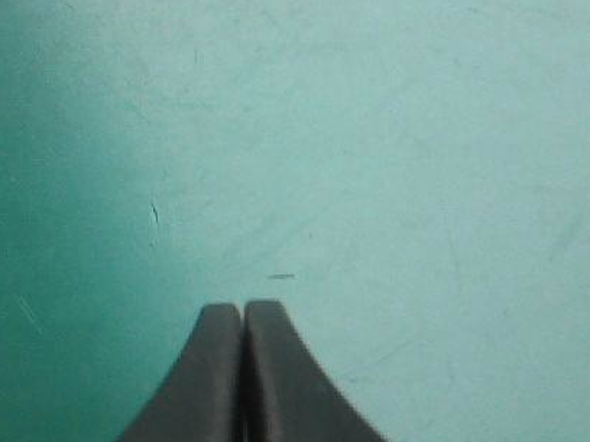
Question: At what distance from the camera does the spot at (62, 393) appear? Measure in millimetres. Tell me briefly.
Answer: Looks like 224 millimetres.

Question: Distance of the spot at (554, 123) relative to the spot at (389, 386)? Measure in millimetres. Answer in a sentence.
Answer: That's roughly 111 millimetres.

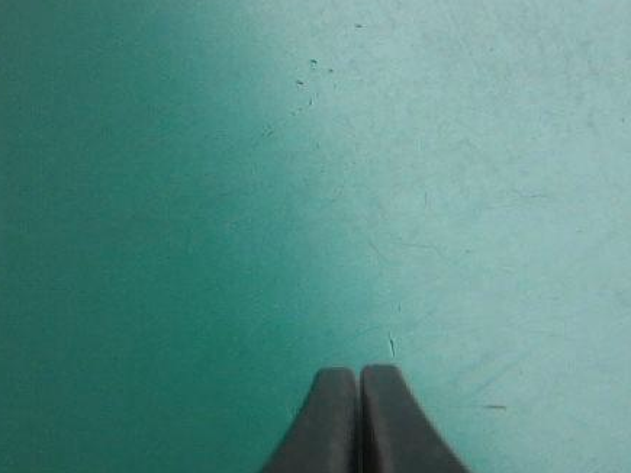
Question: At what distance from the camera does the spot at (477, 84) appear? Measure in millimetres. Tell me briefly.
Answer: Looks like 337 millimetres.

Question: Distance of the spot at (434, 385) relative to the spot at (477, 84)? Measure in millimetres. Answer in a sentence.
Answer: That's roughly 142 millimetres.

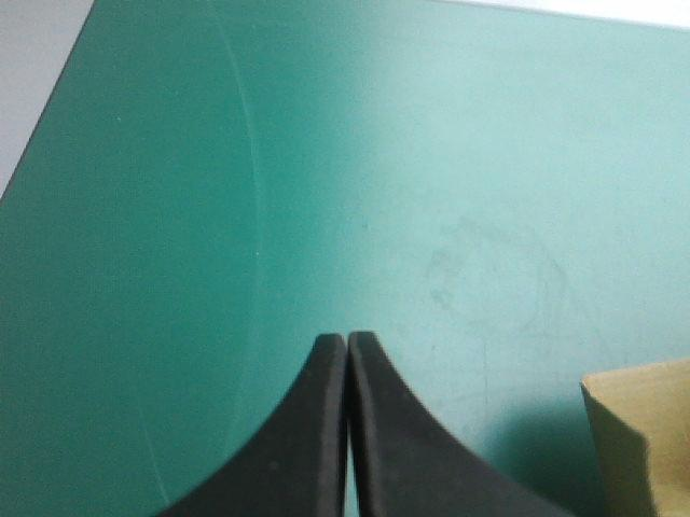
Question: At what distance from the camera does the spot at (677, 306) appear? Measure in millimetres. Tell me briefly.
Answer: Looks like 361 millimetres.

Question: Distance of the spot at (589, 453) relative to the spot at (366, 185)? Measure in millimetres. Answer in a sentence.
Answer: That's roughly 223 millimetres.

